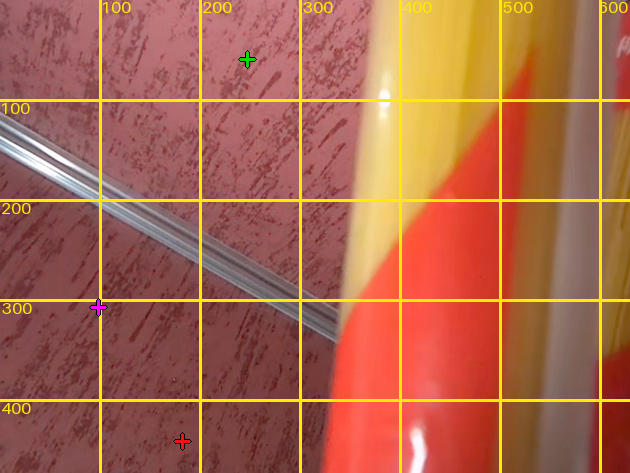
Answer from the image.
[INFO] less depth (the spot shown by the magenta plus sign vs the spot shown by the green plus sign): the spot shown by the green plus sign
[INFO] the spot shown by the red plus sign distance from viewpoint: 82 centimetres
